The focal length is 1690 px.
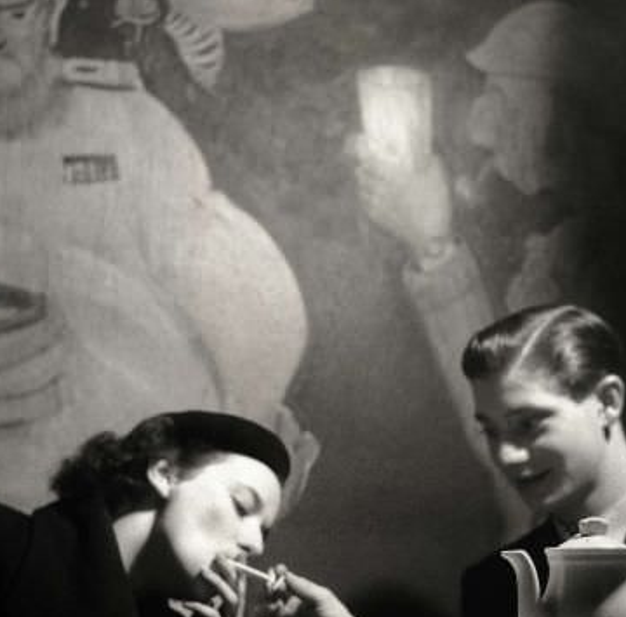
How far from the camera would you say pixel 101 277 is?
3644 millimetres

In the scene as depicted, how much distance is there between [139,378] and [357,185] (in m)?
0.68

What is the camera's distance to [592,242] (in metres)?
4.05

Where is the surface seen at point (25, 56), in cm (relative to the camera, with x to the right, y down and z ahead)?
(-62, -54, 367)

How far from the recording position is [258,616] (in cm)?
363

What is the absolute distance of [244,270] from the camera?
148 inches

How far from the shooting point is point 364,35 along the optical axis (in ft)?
12.9

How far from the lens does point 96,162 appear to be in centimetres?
368

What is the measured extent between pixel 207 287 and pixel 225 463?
0.39 metres

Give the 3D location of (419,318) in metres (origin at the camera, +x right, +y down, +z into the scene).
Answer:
(0.25, 0.02, 3.87)

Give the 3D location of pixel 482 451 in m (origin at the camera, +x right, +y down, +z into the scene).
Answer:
(0.39, 0.33, 3.88)

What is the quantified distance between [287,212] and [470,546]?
867mm

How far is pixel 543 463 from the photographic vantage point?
3.90 m

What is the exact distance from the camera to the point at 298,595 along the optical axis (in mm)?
3668

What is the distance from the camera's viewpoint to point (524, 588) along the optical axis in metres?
2.16

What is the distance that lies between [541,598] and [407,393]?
172 cm

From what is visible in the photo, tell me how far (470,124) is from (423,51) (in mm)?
203

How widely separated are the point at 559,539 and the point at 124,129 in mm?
1358
